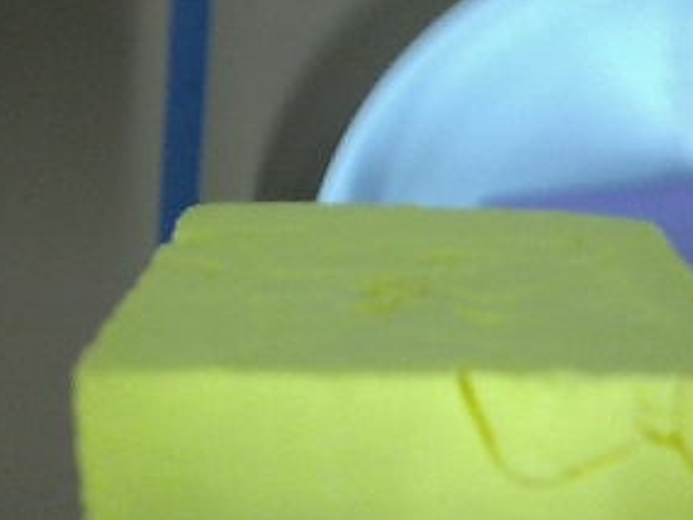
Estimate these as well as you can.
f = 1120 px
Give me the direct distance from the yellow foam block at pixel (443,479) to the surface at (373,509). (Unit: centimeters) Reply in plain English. The surface at (373,509) lies at a distance from the yellow foam block at pixel (443,479) of about 0.6 centimeters.
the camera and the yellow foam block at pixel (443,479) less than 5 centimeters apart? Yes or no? no
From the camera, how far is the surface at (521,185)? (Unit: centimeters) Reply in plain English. The range from the camera to the surface at (521,185) is 29.0 centimeters.
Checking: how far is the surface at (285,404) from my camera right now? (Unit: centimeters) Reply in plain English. The distance from the camera to the surface at (285,404) is 9.6 centimeters.
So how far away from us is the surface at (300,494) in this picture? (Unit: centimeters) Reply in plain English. Seen from the camera, the surface at (300,494) lies at a depth of 9.8 centimeters.
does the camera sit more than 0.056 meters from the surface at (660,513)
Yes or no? yes
